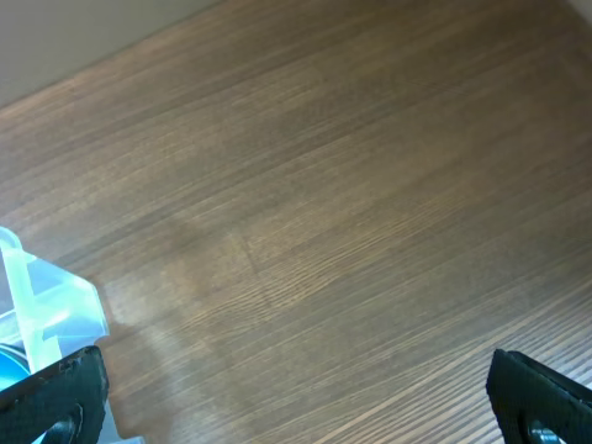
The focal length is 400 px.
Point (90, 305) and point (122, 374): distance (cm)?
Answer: 7.6
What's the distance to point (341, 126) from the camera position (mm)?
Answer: 464
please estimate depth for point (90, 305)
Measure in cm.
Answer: 40.6
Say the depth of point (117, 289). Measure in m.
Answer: 0.428
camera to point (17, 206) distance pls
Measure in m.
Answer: 0.466
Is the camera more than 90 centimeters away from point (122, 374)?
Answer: nope
